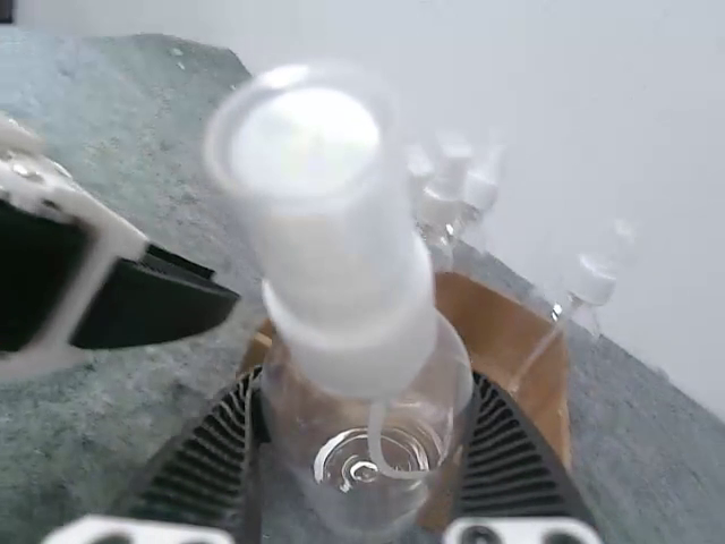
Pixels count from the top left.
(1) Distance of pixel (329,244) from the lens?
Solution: approximately 6.4 centimeters
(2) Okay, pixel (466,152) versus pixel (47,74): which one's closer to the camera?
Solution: pixel (466,152)
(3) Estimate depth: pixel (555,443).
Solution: approximately 26.2 centimeters
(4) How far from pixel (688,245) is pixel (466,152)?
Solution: approximately 26.7 centimeters
